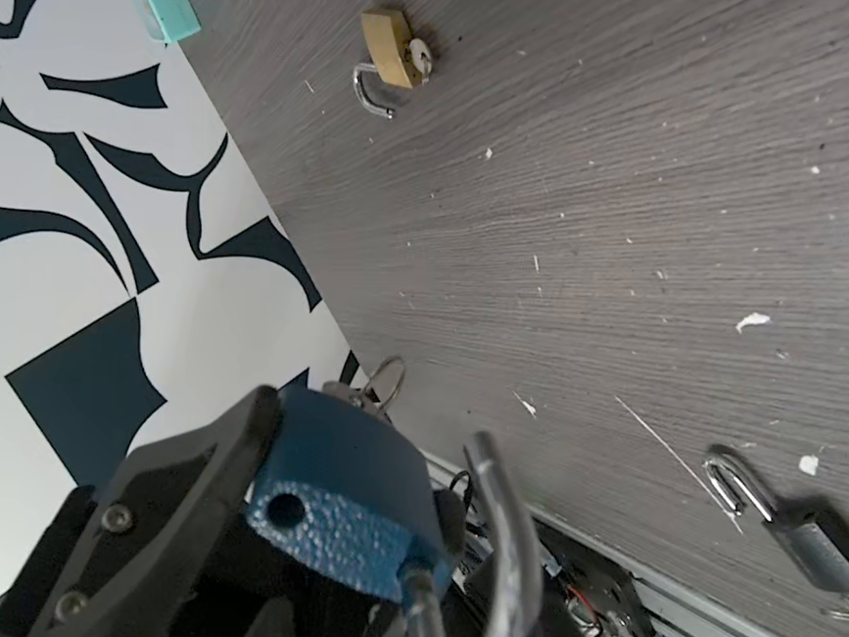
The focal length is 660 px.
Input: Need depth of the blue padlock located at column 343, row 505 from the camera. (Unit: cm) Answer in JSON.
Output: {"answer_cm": 11.4}
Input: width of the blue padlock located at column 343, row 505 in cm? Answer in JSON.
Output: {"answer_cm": 3.5}
